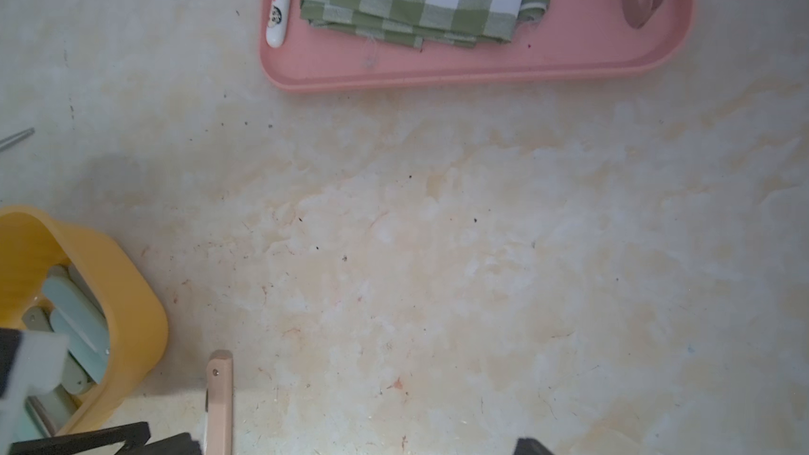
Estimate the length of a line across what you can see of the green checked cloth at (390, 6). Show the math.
Actual span ≈ 18.7 cm
Endpoints: (300, 6), (548, 6)
Span in pixels = 548 - 300 = 248 px
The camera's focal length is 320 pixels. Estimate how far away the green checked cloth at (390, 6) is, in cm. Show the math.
Depth = focal length · actual span / span in pixels = 320 · 18.7 / 248 = 24.1 cm
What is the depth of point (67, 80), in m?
0.32
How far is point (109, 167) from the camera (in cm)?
30.7
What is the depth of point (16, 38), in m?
0.33
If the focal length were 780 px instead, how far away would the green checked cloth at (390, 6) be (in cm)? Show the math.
Depth = focal length · actual span / span in pixels = 780 · 18.7 / 248 = 58.8 cm
